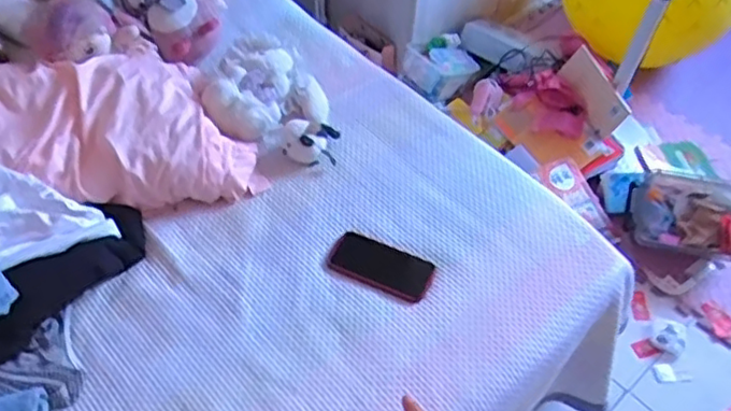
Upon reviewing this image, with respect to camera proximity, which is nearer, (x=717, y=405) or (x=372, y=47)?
(x=717, y=405)

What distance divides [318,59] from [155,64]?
0.359m

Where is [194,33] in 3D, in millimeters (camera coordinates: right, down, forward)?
(-355, -355, 1388)

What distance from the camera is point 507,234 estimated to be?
1.186m

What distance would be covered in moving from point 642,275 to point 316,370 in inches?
41.96

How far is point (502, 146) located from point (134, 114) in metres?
1.171

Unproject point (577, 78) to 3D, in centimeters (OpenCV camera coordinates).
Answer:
(63.5, -38.1, 200.5)

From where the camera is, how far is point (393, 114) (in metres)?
1.361

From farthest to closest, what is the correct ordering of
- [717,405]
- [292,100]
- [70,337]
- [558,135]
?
[558,135]
[717,405]
[292,100]
[70,337]

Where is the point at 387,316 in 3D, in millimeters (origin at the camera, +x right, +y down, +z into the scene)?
(35, 178, 1071)

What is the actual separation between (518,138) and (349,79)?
2.564 ft

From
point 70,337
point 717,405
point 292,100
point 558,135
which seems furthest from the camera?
point 558,135

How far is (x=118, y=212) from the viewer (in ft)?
3.759

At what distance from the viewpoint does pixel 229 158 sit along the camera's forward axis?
121.1 cm

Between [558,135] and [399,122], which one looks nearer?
[399,122]

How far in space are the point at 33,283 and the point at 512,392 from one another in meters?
0.745

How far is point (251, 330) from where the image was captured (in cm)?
105.1

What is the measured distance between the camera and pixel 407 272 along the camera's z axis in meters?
1.140

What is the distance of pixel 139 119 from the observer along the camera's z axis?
3.892 ft

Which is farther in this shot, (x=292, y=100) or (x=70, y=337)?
(x=292, y=100)

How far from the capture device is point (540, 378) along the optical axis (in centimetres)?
106.3

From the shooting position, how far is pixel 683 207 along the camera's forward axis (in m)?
1.669

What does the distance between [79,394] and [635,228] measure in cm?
137.1
